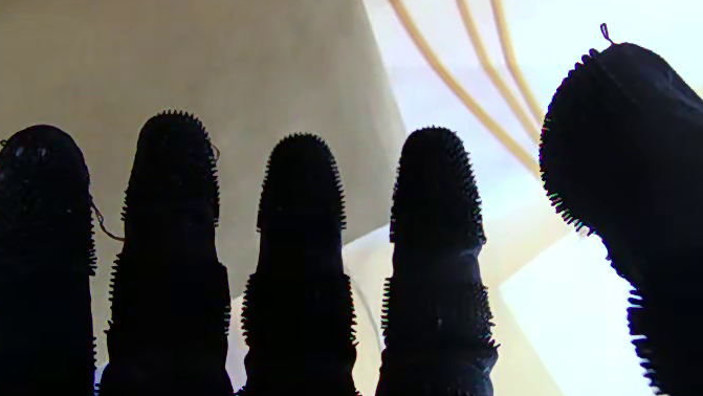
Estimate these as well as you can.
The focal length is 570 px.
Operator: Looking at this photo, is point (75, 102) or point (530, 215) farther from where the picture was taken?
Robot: point (530, 215)
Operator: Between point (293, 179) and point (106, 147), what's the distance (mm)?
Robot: 126 millimetres
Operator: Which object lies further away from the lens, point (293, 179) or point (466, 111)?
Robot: point (466, 111)
